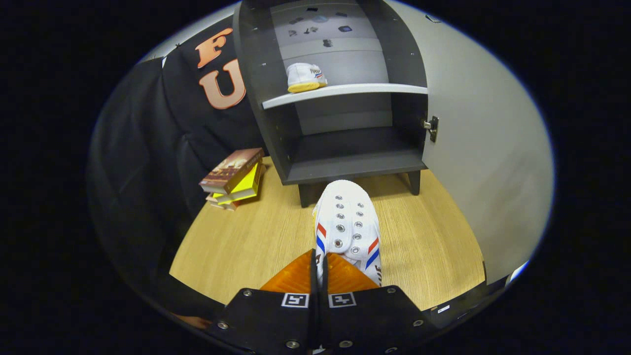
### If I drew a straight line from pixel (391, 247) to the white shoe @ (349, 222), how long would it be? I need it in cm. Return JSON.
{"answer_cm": 23.8}

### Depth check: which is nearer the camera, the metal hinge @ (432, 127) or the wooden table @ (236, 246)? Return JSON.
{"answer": "metal hinge"}

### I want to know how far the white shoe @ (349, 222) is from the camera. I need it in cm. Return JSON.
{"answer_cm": 15.3}

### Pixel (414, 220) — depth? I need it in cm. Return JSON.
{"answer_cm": 35.0}

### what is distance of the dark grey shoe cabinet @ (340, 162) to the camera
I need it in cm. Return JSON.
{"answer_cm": 39.6}

